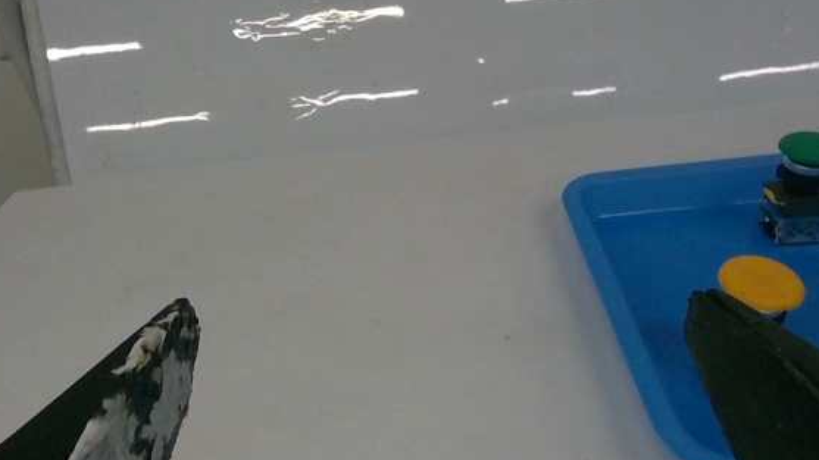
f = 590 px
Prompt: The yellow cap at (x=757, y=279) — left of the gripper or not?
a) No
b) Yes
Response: a)

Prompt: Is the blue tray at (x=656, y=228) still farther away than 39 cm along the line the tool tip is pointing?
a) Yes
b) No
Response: b)

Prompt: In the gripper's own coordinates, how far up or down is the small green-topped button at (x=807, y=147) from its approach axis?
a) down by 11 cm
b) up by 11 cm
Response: a)

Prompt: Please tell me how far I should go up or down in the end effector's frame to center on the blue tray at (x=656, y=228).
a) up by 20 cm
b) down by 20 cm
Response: b)

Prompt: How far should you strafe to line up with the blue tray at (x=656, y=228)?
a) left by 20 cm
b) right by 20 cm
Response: b)

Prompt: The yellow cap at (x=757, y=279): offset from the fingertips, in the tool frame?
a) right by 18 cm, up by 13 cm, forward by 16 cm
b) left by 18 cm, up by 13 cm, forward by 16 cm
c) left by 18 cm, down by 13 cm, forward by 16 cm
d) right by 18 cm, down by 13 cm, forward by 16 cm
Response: d)

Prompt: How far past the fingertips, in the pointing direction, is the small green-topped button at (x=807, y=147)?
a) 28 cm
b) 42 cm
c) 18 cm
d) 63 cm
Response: a)

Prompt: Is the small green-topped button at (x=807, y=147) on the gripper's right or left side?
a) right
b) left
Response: a)

